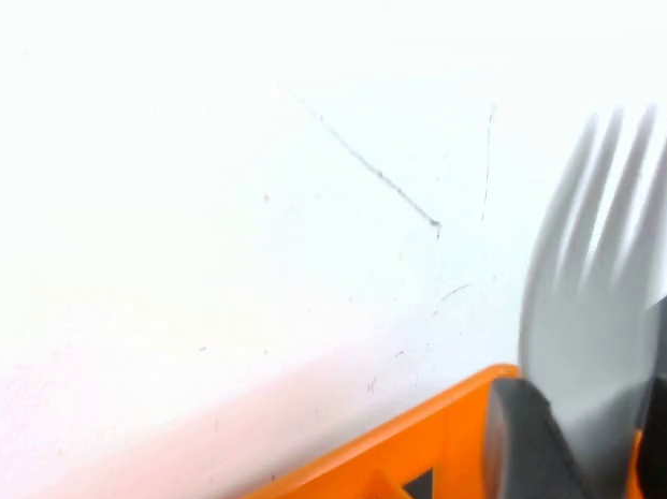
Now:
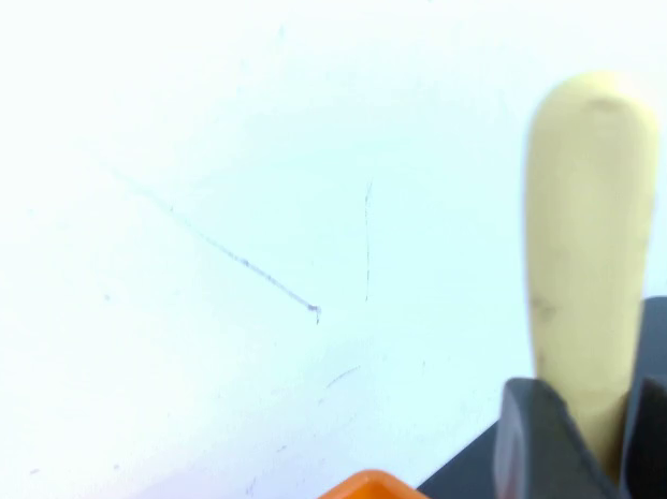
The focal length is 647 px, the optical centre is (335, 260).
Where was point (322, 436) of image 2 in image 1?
[435, 345]
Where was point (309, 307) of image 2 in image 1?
[432, 222]
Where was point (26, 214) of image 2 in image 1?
[206, 115]
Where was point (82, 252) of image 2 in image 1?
[248, 155]
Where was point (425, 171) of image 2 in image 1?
[547, 93]
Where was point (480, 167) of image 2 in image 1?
[599, 93]
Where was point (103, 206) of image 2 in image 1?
[267, 112]
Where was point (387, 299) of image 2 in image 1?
[501, 220]
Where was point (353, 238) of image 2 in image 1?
[475, 158]
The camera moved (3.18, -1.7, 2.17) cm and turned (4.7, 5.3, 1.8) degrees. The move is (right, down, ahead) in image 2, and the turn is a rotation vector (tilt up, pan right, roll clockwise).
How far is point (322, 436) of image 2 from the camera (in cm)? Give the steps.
In image 1: (435, 345)
Lens distortion: small
With the camera's turn undone = (435, 345) rotated by (-4.7, -5.3, -1.8) degrees = (379, 396)
Shift in x = 379 - 322 = 57 px
Pixels from centre = 379 - 335 = 44 px
Depth = (focal length * move right - pixels from centre * move ahead) / shift = (647 * 3.18 - 44 * 2.17) / 57 = (2057.46 - 95.48) / 57 = 1961.98 / 57 = 34.4 cm
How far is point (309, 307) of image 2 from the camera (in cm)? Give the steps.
In image 1: (432, 222)
Lens distortion: small
With the camera's turn undone = (432, 222) rotated by (-4.7, -5.3, -1.8) degrees = (371, 273)
Shift in x = 371 - 309 = 62 px
Pixels from centre = 371 - 335 = 36 px
Depth = (focal length * move right - pixels from centre * move ahead) / shift = (647 * 3.18 - 36 * 2.17) / 62 = (2057.46 - 78.12) / 62 = 1979.34 / 62 = 31.9 cm
